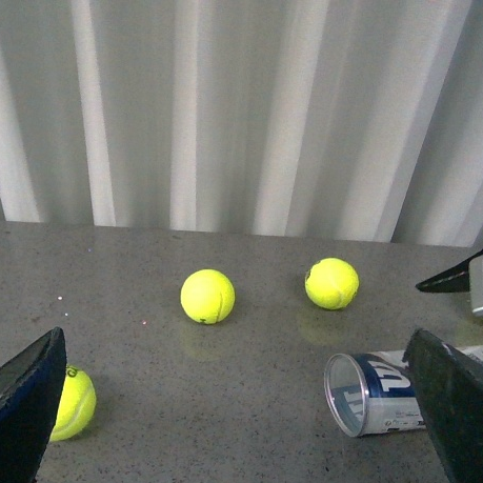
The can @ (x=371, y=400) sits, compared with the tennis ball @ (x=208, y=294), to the right in the photo.
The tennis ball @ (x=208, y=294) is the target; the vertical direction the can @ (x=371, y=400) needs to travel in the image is up.
